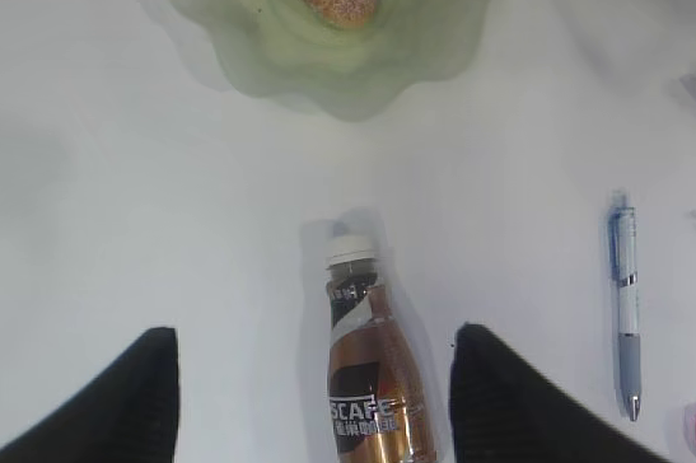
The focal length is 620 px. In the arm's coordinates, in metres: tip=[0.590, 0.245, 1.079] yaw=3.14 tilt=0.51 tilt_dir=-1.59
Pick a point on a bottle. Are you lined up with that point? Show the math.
Bottle: at (381, 417)
Going straight down, the gripper lands at: (302, 318)
Error right in the image: about 0.044 m
Error up in the image: about -0.053 m
Image right, in the arm's axes = (cos(yaw), sin(yaw)) = (cos(3.14), sin(3.14)) = (-1.000, 0.002)
Image up, in the arm's axes = (-sin(yaw), cos(yaw)) = (-0.002, -1.000)
Move = error right * image right + error up * image up = 0.044 * (-1.000, 0.002) + (-0.053) * (-0.002, -1.000) = (-0.044, 0.053) m
Goal = tip + move = (0.590, 0.245) + (-0.044, 0.053) = (0.546, 0.298) m
Length of the move = sqrt((-0.044)^2 + 0.053^2) = 0.069 m
Lined up (within 0.02 m)? 0.069 >= 0.02, so no
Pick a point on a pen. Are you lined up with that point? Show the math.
Pen: at (624, 220)
Going straight down, the gripper lands at: (302, 318)
Error right in the image: about 0.213 m
Error up in the image: about 0.067 m
Image right, in the arm's axes = (cos(yaw), sin(yaw)) = (cos(3.14), sin(3.14)) = (-1.000, 0.002)
Image up, in the arm's axes = (-sin(yaw), cos(yaw)) = (-0.002, -1.000)
Move = error right * image right + error up * image up = 0.213 * (-1.000, 0.002) + 0.067 * (-0.002, -1.000) = (-0.213, -0.067) m
Goal = tip + move = (0.590, 0.245) + (-0.213, -0.067) = (0.377, 0.178) m
Length of the move = sqrt((-0.213)^2 + (-0.067)^2) = 0.223 m
Lined up (within 0.02 m)? 0.223 >= 0.02, so no
